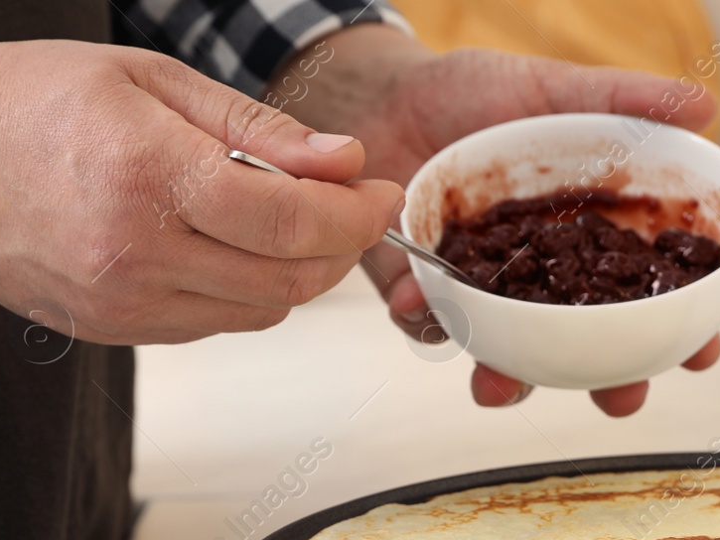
camera-to-spoon distance (inches): 31.0
